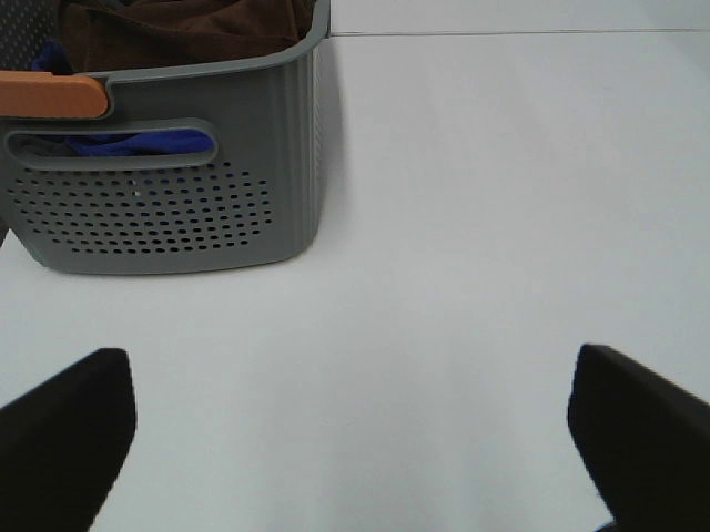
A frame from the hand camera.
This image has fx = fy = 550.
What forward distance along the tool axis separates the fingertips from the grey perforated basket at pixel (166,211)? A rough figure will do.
Estimated 26 cm.
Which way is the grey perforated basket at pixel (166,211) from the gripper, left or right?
Confirmed: left.
